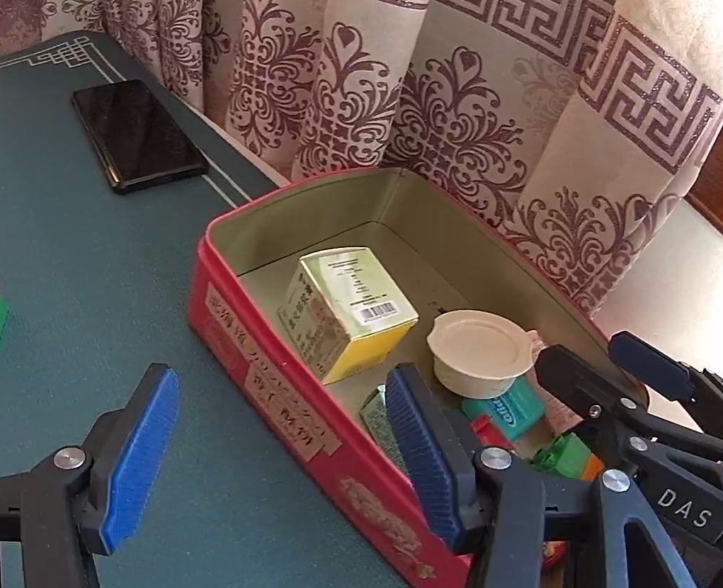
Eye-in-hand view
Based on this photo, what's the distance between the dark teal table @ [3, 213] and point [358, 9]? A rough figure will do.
Around 10 in.
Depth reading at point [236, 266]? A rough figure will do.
Around 9 in.
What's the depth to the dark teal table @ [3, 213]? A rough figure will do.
Around 9 in.
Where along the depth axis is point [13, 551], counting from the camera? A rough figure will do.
Around 5 in.
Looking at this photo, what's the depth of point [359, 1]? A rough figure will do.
Around 8 in.
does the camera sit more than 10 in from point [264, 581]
No.
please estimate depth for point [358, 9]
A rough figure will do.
Around 8 in.
